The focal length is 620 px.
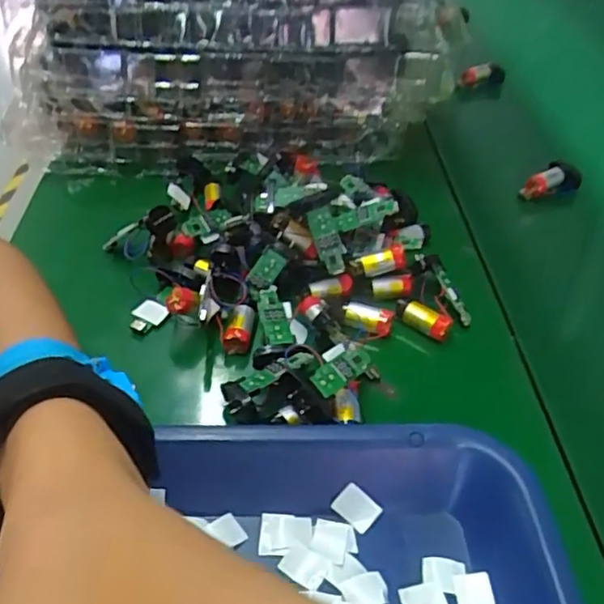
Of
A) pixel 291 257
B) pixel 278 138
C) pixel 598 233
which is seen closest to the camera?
pixel 291 257

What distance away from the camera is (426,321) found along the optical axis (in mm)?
384

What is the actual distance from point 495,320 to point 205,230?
284 millimetres

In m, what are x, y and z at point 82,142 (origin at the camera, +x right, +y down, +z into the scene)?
(-0.177, -0.129, 0.496)

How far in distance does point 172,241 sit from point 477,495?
0.844ft

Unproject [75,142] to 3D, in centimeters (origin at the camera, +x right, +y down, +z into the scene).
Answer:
(-18.4, -12.9, 50.0)

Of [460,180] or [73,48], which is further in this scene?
[460,180]

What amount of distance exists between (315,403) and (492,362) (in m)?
0.334

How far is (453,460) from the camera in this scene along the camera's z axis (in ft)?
0.960

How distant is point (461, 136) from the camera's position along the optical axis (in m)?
0.790

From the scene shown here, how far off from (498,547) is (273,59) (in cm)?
35.4

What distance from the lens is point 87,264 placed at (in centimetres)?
56.3

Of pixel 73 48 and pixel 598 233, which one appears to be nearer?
pixel 73 48

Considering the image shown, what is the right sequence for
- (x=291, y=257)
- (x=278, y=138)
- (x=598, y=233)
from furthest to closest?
(x=598, y=233) > (x=278, y=138) > (x=291, y=257)

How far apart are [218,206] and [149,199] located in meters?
0.111

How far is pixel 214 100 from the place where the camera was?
0.470m

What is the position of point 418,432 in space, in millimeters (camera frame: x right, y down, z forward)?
(56, 62, 293)

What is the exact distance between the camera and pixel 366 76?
478 mm

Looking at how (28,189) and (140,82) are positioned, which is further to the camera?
(28,189)

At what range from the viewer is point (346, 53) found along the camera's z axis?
46.5cm

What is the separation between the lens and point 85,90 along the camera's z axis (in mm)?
466

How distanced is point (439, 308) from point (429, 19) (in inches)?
8.60

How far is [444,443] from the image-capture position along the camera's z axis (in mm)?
293
